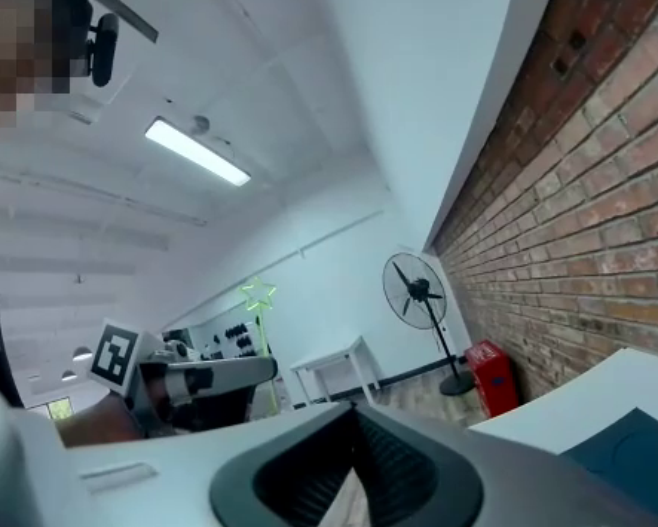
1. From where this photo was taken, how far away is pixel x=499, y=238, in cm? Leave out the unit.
82.3
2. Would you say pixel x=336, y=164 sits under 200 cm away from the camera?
No.
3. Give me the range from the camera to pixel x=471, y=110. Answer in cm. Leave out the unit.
45.3
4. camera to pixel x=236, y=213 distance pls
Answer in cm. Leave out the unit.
359.7
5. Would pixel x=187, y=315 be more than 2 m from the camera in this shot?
Yes.
